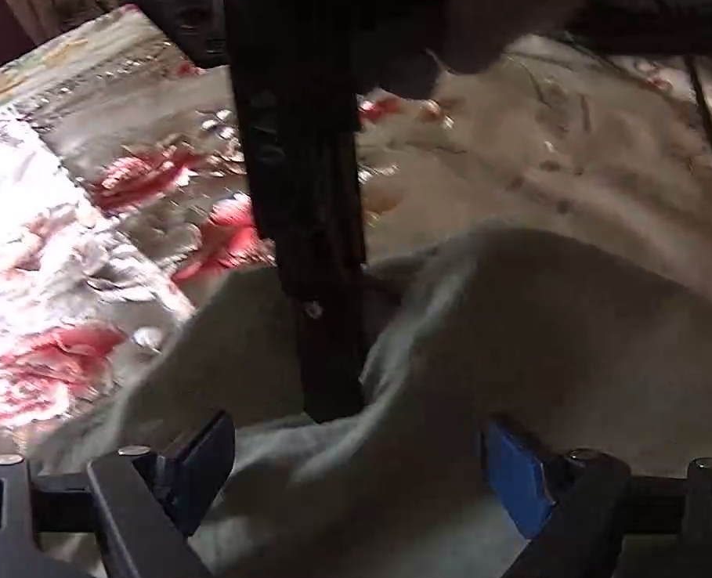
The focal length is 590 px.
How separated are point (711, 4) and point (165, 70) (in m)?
0.58

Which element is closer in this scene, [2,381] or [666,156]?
[2,381]

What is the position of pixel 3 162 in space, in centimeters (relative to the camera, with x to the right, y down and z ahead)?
(-35.7, -12.8, 50.6)

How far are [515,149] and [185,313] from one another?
0.686 ft

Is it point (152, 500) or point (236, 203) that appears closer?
point (152, 500)

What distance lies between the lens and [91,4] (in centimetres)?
185.1

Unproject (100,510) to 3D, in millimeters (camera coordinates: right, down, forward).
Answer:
(-39, 34, 80)

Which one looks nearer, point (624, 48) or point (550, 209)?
point (550, 209)

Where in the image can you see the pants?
(547, 337)

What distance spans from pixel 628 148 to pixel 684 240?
92 mm

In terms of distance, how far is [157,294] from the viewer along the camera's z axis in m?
0.28

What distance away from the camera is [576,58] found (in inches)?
16.99

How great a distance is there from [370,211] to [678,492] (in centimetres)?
23.6

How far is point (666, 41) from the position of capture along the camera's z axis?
42.5 centimetres

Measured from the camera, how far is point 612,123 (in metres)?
0.34

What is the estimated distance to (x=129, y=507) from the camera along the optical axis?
0.08 metres

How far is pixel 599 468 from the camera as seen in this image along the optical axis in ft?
0.31

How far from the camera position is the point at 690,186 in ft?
0.90
